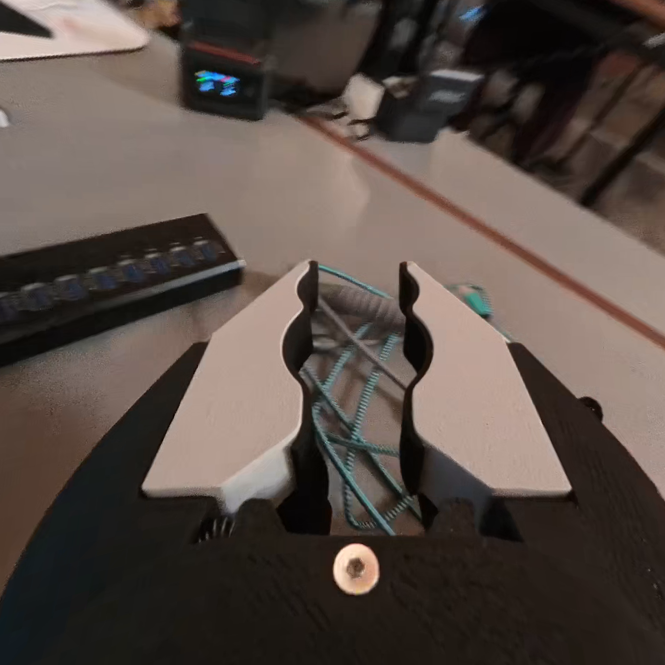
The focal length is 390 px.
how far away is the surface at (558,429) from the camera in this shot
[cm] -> About 7.2 centimetres
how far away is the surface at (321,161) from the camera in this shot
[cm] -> About 35.6 centimetres
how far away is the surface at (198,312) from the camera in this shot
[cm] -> About 23.4 centimetres
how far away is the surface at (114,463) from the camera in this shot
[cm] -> About 7.3 centimetres
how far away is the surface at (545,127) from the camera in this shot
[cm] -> About 167.5 centimetres
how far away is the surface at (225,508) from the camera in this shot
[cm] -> About 6.8 centimetres
